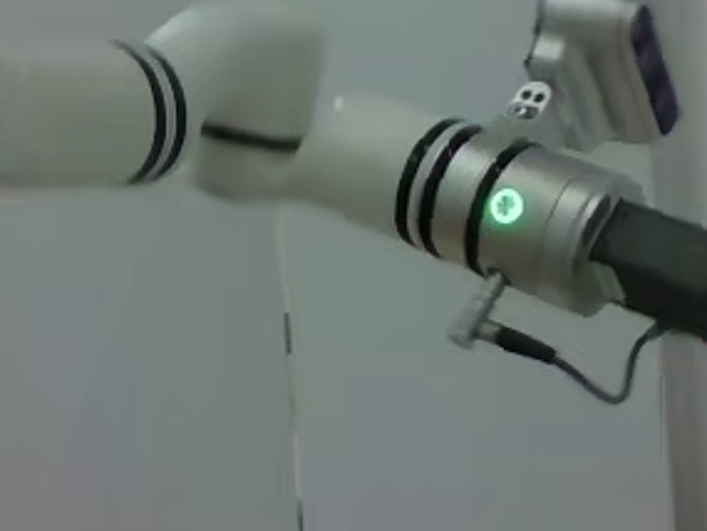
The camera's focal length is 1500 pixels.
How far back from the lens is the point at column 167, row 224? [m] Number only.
1.505

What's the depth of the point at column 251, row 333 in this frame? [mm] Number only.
1499

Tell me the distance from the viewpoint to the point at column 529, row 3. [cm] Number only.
143.4

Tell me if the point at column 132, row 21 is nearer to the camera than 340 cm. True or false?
True

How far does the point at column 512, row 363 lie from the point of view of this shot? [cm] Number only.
146.5

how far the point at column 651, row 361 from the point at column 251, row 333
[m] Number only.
0.393

